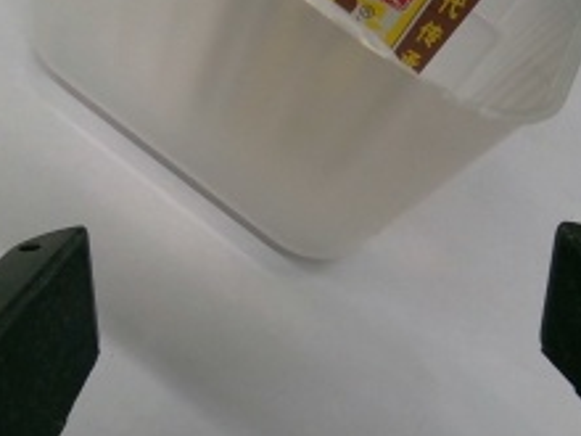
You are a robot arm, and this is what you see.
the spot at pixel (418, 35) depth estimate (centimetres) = 16
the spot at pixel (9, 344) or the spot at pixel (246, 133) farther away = spot at pixel (246, 133)
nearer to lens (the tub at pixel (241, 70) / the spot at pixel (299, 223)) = tub at pixel (241, 70)
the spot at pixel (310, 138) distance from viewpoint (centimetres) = 14
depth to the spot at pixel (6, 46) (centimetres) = 19
